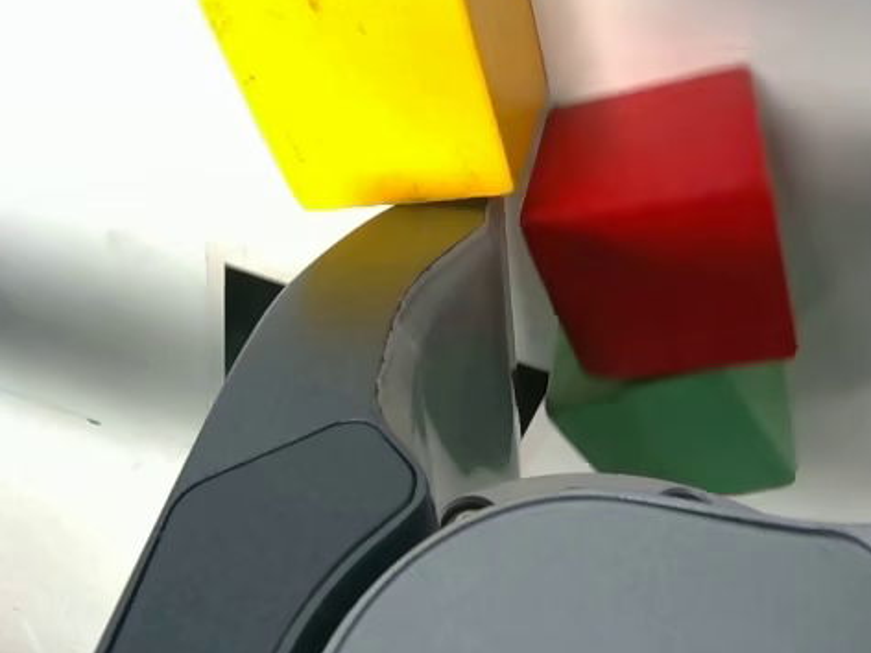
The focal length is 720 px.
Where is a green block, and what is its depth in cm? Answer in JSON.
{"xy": [694, 419], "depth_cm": 14.0}
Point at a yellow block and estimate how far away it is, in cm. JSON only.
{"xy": [375, 41], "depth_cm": 10.0}
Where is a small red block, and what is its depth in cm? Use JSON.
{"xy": [665, 224], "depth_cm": 11.4}
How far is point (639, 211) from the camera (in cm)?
11.4
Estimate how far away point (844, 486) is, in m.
0.210
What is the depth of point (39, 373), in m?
0.258
